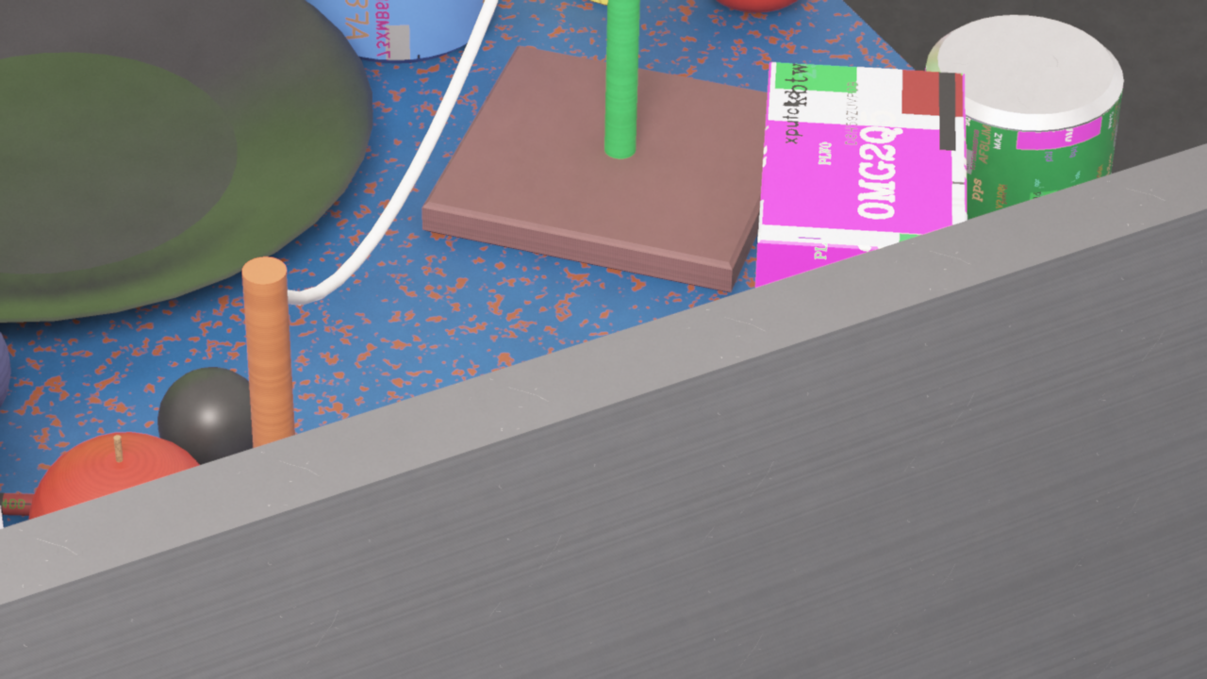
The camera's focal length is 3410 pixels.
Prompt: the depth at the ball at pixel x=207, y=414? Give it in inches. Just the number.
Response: 48.4

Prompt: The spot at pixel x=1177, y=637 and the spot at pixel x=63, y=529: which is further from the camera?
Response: spot at pixel x=1177, y=637

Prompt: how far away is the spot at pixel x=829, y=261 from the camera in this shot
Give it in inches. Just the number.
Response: 43.2

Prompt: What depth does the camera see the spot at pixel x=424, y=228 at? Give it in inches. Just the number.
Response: 54.0

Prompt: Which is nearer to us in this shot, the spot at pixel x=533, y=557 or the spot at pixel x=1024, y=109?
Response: spot at pixel x=533, y=557

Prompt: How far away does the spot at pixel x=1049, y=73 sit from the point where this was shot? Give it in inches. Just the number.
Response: 50.2

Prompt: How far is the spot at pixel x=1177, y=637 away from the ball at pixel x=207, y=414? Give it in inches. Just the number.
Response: 19.3

